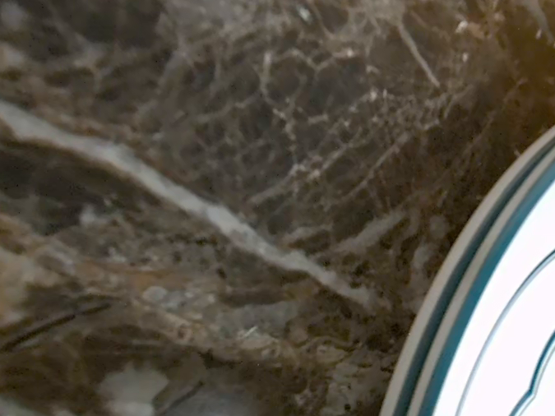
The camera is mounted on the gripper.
Q: Which is farther away in this picture, pixel (210, 93) or pixel (472, 118)?
A: pixel (472, 118)
Q: I want to know how far pixel (472, 118) is from pixel (18, 206).
A: 10.2 cm
Q: So how far is pixel (210, 93) from pixel (232, 182)?
A: 1.5 cm
